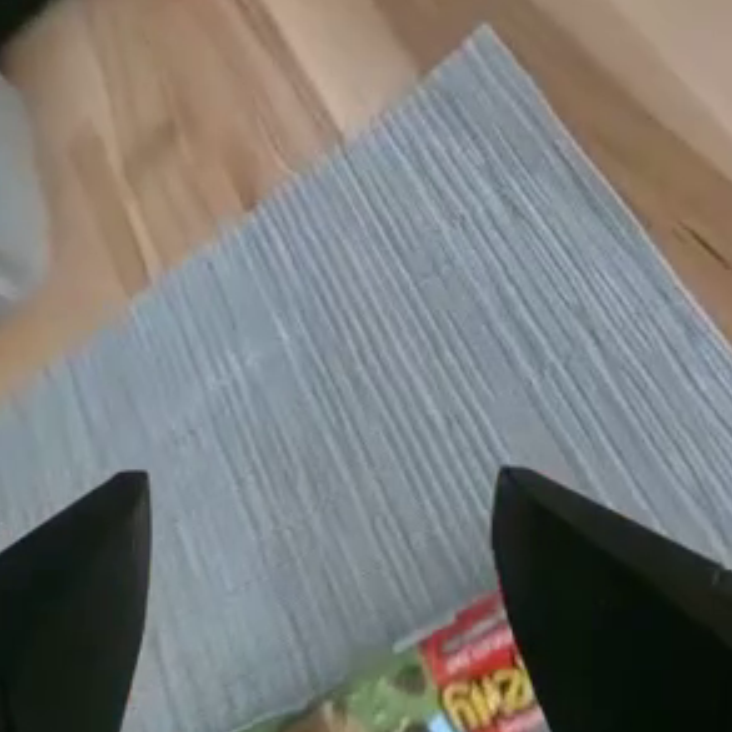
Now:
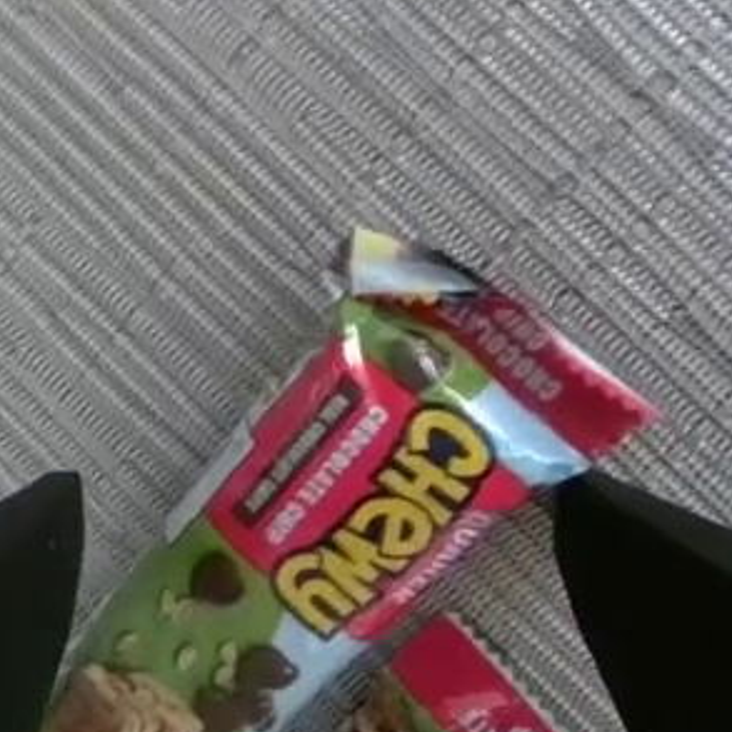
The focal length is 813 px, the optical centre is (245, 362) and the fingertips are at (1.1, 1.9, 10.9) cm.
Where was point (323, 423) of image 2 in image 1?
[492, 622]
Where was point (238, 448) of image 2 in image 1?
[443, 621]
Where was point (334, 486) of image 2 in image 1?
[490, 654]
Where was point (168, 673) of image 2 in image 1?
[367, 720]
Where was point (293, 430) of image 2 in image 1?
[476, 620]
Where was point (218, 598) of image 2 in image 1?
[409, 690]
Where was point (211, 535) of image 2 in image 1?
[417, 657]
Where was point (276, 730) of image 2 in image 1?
out of view
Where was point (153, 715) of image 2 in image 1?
out of view
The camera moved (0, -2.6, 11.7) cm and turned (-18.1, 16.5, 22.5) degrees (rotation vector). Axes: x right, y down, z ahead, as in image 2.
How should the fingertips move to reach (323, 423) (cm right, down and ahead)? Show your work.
In image 1: (492, 622)
Lens distortion: small
Corrected for the turn = (492, 622) rotated by (18.1, -16.5, -22.5) degrees = (276, 295)
Shift in y = 295 - 423 = -128 px
Pixels from centre = 295 - 362 = -67 px
Depth = (focal length * move down - pixels from centre * move ahead) / shift = (813 * (-2.6) - (-67) * 11.7) / (-128) = (-2113.8 - (-783.9)) / (-128) = -1329.9 / (-128) = 10.4 cm
Right of the camera = (x - centre x) * depth / focal length = (323 - 245) * 10.4 / 813 = 1.0 cm
Down from the camera = (y - centre y) * depth / focal length = (423 - 362) * 10.4 / 813 = 0.8 cm
From the fingertips = (right, down, depth) - fingertips = (1.0, 0.8, 10.4) - (1.1, 1.9, 10.9) = (-0.1, -1.1, -0.5) cm
If I closed now, would that point be between the fingertips? maybe
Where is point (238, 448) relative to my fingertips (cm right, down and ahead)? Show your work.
In image 1: (443, 621)
Lens distortion: small
Corrected for the turn = (443, 621) rotated by (18.1, -16.5, -22.5) degrees = (235, 313)
Shift in y = 313 - 448 = -135 px
Pixels from centre = 313 - 362 = -49 px
Depth = (focal length * move down - pixels from centre * move ahead) / shift = (813 * (-2.6) - (-49) * 11.7) / (-135) = (-2113.8 - (-573.3)) / (-135) = -1540.5 / (-135) = 11.4 cm
Right of the camera = (x - centre x) * depth / focal length = (238 - 245) * 11.4 / 813 = -0.1 cm
Down from the camera = (y - centre y) * depth / focal length = (448 - 362) * 11.4 / 813 = 1.2 cm
From the fingertips = (right, down, depth) - fingertips = (-0.1, 1.2, 11.4) - (1.1, 1.9, 10.9) = (-1.2, -0.7, 0.5) cm
If I closed now, would that point be between the fingertips? maybe
